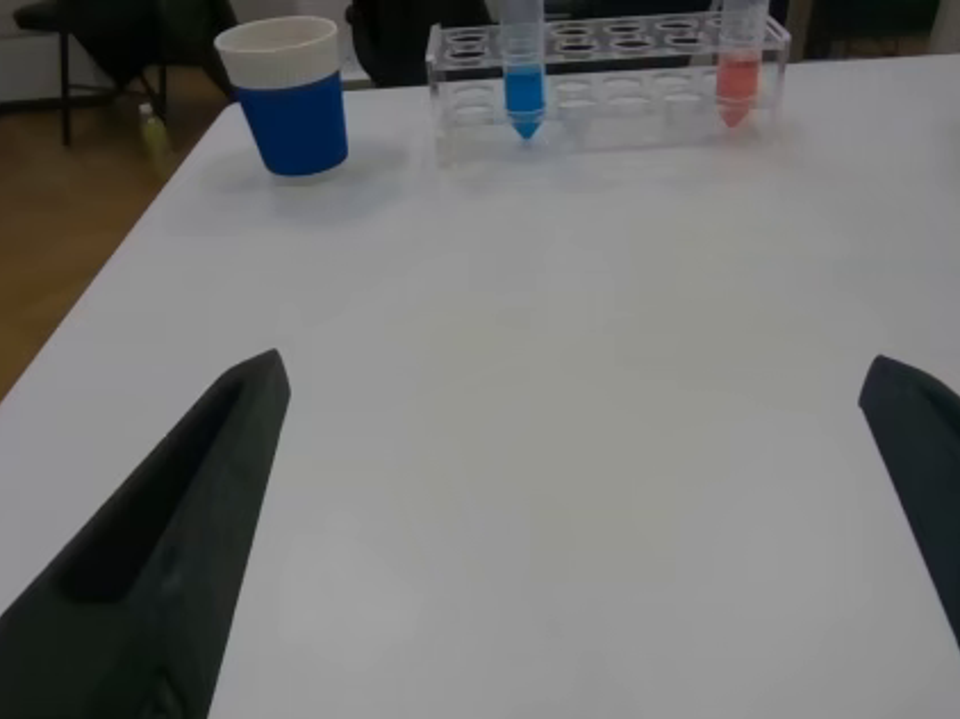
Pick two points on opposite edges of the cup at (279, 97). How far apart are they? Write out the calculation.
True size ≈ 6.5 cm
Endpoints: (239, 102), (341, 91)
Size in the image = √((341 - 239)² + (102 - 91)²) = 103 px
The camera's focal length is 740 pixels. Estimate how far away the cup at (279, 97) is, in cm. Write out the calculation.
Distance from the camera = focal length · true size / size in the image = 740 · 6.5 / 103 = 46.7 cm
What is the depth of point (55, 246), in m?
1.948
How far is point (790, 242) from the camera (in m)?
0.418
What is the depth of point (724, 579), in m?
0.259
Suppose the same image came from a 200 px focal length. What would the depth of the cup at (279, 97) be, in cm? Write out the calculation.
Distance from the camera = focal length · true size / size in the image = 200 · 6.5 / 103 = 12.6 cm
